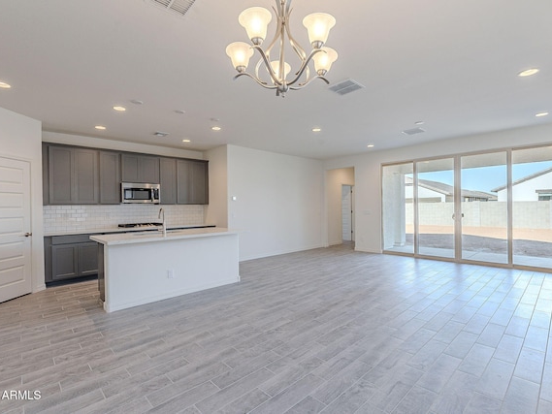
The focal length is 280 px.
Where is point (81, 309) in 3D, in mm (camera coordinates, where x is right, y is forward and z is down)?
(-2537, 3650, 1341)

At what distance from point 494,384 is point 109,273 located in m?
4.08

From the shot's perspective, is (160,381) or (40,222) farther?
(40,222)

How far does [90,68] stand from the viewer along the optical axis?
9.55 ft

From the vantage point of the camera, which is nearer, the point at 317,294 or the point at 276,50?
the point at 276,50

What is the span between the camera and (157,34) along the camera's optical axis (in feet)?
7.75

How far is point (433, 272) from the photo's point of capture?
5.26m

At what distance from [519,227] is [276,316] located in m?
5.45

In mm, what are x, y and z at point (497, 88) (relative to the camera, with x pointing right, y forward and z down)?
(2805, 3450, -1499)

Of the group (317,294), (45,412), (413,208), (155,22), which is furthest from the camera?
(413,208)

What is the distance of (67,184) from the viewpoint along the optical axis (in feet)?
17.0

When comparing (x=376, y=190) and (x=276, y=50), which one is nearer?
(x=276, y=50)

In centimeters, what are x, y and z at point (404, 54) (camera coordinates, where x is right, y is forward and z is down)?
(125, 268, -149)

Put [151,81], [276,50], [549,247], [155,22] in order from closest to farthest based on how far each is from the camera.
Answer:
[155,22] < [276,50] < [151,81] < [549,247]

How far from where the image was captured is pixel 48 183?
4991 mm

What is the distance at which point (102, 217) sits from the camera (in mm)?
5874

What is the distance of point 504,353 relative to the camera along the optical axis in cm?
242

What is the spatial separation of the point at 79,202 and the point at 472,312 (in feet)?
21.7

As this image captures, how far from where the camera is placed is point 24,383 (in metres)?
2.13

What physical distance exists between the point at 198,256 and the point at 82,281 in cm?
251

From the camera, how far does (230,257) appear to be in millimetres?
4801

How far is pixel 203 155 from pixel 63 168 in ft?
9.93

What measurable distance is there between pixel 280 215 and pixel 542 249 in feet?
18.6
